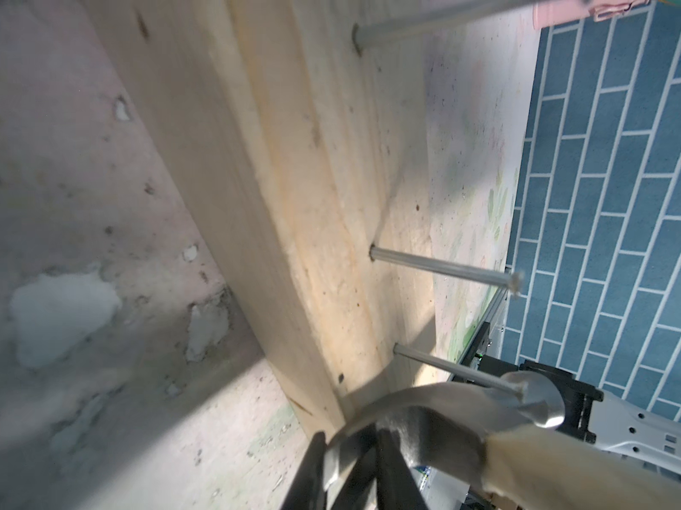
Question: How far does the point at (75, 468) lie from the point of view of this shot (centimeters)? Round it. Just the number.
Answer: 7

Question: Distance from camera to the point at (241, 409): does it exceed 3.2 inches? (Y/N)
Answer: Y.

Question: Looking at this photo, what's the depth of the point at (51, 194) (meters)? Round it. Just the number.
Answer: 0.07

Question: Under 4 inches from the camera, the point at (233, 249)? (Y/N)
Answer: Y.

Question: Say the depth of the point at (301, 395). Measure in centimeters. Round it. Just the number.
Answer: 11

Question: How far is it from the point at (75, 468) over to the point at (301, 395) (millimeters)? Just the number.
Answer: 66

